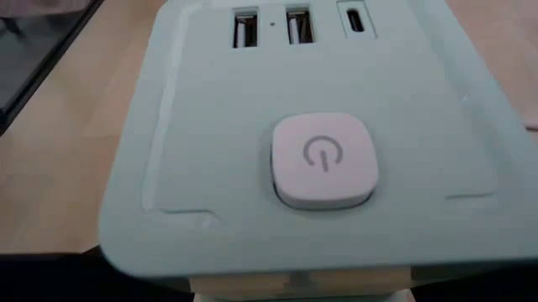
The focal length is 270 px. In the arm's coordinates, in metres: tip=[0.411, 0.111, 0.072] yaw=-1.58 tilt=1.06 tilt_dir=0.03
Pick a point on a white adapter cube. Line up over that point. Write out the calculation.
White adapter cube: at (325, 174)
Going straight down, the gripper lands at: (296, 196)
Error right in the image: about 0.003 m
Error up in the image: about -0.026 m (measured parallel to the ground, though from here the point appears above the landing spot)
Image right, in the arm's axes = (cos(yaw), sin(yaw)) = (cos(-1.58), sin(-1.58)) = (-0.009, -1.000)
Image up, in the arm's axes = (-sin(yaw), cos(yaw)) = (1.000, -0.009)
Move = error right * image right + error up * image up = 0.003 * (-0.009, -1.000) + (-0.026) * (1.000, -0.009) = (-0.026, -0.003) m
New position = tip + move = (0.411, 0.111) + (-0.026, -0.003) = (0.385, 0.108) m
Distance to move = sqrt((-0.026)^2 + (-0.003)^2) = 0.026 m
Lined up before the move (within 0.02 m)? 0.026 >= 0.02, so no
